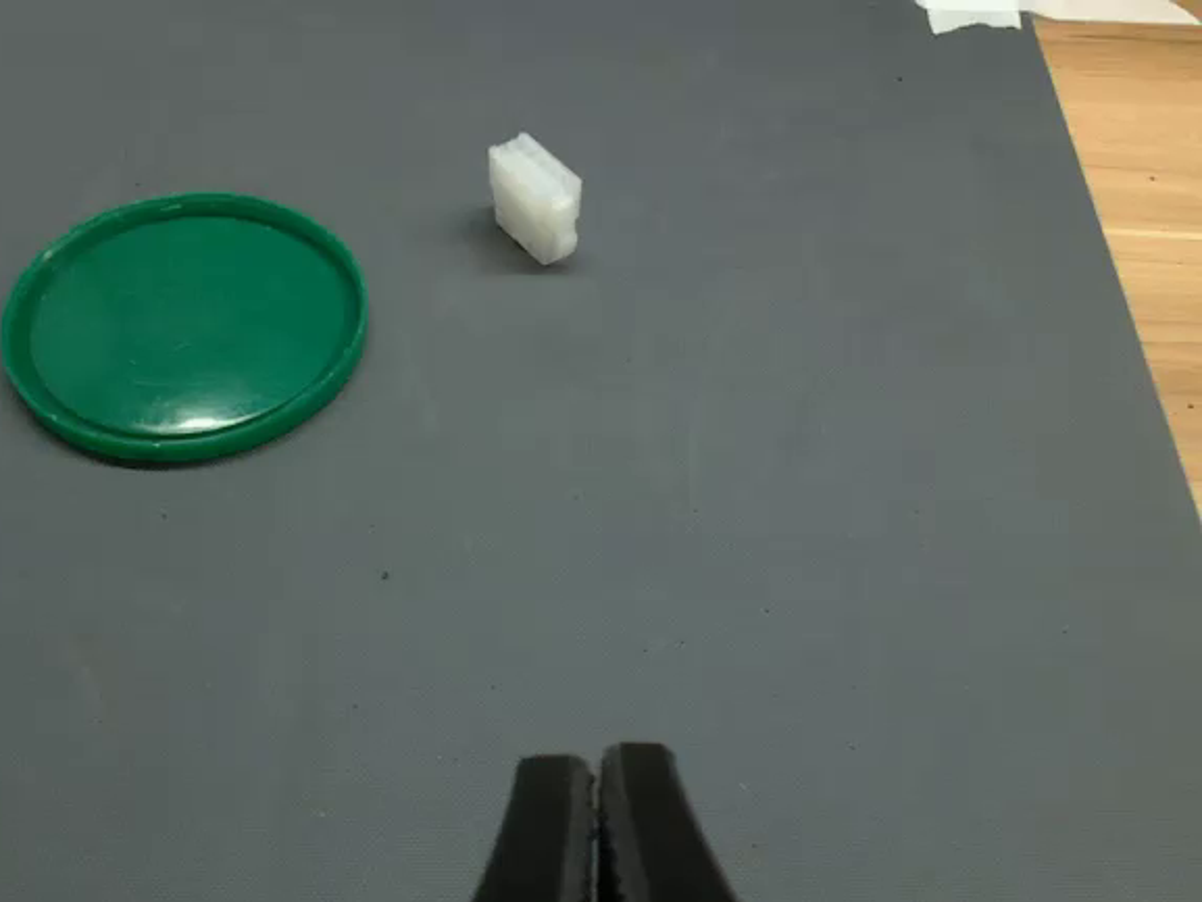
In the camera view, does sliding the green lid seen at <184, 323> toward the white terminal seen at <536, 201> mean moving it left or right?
right

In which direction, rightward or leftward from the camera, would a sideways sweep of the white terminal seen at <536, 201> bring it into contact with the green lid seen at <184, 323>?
leftward

